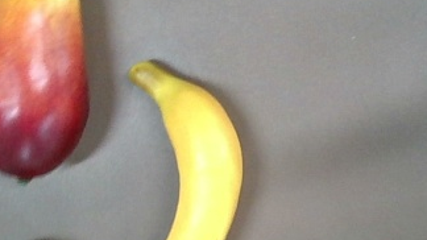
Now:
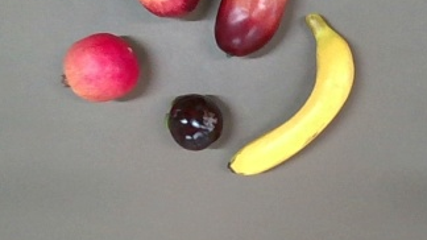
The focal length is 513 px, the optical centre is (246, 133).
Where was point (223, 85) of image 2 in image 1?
[50, 217]
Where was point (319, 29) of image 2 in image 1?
[156, 85]
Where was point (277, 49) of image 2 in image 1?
[109, 136]
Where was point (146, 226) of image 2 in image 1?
out of view
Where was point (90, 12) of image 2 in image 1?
out of view
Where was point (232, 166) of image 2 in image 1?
out of view
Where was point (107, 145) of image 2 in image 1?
out of view
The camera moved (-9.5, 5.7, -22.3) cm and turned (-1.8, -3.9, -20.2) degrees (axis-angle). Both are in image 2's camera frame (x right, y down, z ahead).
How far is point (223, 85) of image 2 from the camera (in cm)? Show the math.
Match in image 1: (50, 217)
Lens distortion: small
With the camera's turn undone = (50, 217) rotated by (1.8, 3.9, 20.2) degrees = (75, 134)
Shift in x = 75 - 223 = -148 px
Pixels from centre = 75 - 246 = -171 px
Depth = (focal length × move right - pixels from centre × move ahead) / shift = (513 × (-9.5) - (-171) × (-22.3)) / (-148) = (-4873.5 - 3813.3) / (-148) = -8686.8 / (-148) = 58.7 cm
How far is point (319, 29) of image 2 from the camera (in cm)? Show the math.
Match in image 1: (156, 85)
Lens distortion: small
With the camera's turn undone = (156, 85) rotated by (1.8, 3.9, 20.2) degrees = (215, 47)
Shift in x = 215 - 319 = -104 px
Pixels from centre = 215 - 246 = -31 px
Depth = (focal length × move right - pixels from centre × move ahead) / shift = (513 × (-9.5) - (-31) × (-22.3)) / (-104) = (-4873.5 - 691.3) / (-104) = -5564.8 / (-104) = 53.5 cm
